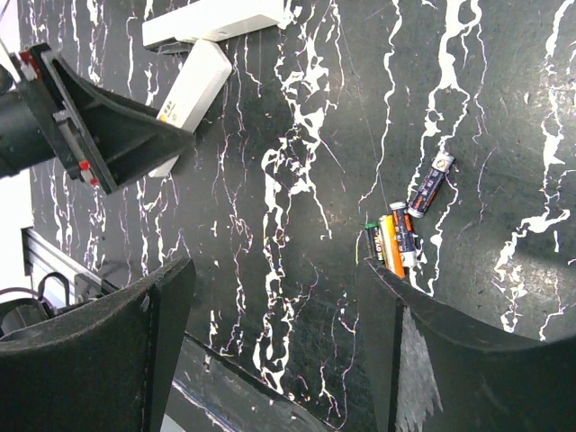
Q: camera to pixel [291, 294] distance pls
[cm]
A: 32.8 cm
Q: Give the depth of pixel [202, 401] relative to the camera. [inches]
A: 17.1 in
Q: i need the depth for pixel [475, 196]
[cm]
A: 22.6 cm
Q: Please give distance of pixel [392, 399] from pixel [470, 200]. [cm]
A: 16.2 cm
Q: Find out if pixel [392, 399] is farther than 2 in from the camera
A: yes
